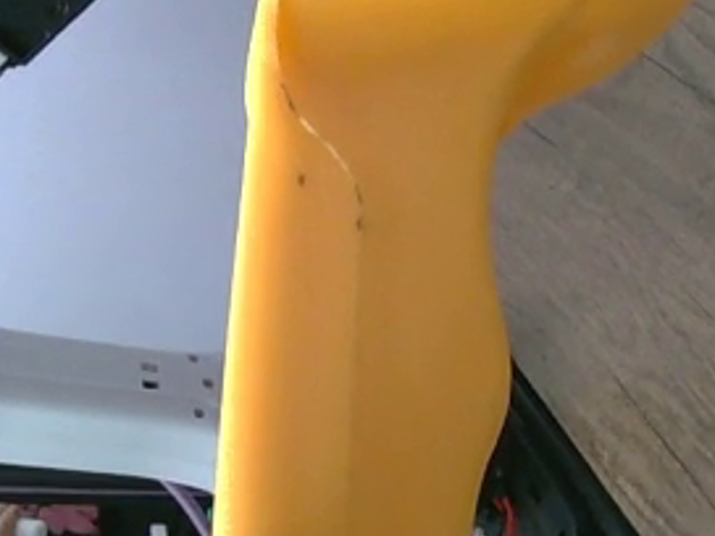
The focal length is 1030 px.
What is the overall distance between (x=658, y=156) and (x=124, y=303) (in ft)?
1.60

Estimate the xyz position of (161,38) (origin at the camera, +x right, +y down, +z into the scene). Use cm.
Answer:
(-14.0, -16.3, 73.6)

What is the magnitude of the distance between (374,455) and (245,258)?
0.02 meters

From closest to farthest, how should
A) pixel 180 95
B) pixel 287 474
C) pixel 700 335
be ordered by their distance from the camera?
pixel 287 474
pixel 700 335
pixel 180 95

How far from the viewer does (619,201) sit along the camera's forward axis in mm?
505

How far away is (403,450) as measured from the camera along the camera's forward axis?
3.23 inches

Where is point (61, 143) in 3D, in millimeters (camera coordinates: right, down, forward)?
(-217, -91, 751)

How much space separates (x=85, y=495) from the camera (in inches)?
31.90

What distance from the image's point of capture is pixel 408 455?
8.2 cm

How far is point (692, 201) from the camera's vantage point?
0.45 meters

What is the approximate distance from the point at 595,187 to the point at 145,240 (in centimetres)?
40.2

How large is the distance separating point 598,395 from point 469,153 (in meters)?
0.43

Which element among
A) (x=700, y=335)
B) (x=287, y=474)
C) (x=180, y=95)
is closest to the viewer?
(x=287, y=474)

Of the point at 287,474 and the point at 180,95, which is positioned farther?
the point at 180,95

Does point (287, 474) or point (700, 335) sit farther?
point (700, 335)

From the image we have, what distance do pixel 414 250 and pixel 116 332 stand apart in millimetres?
782

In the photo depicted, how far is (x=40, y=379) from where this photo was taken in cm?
46.3

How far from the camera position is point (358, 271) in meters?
0.09

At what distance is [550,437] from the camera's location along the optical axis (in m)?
0.54

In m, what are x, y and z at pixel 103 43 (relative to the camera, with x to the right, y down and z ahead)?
(-0.179, -0.158, 0.726)

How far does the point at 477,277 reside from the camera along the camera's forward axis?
0.286 feet

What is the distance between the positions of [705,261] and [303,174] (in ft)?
1.25

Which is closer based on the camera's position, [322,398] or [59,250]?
[322,398]
